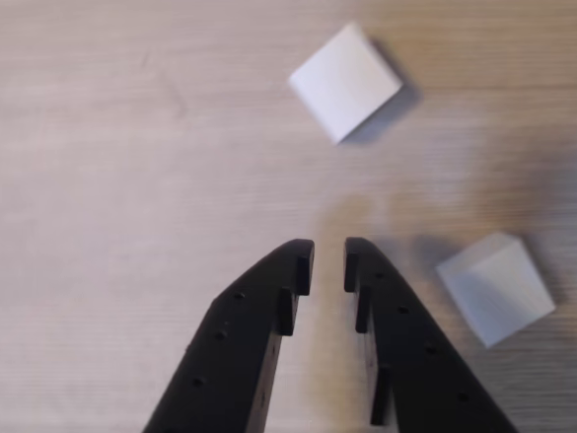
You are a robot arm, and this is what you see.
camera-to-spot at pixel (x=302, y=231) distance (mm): 170
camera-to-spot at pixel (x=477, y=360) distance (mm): 154
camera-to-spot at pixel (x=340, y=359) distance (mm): 168
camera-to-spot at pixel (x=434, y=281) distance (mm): 159
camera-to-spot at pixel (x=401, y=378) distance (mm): 75
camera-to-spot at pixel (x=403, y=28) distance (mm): 158
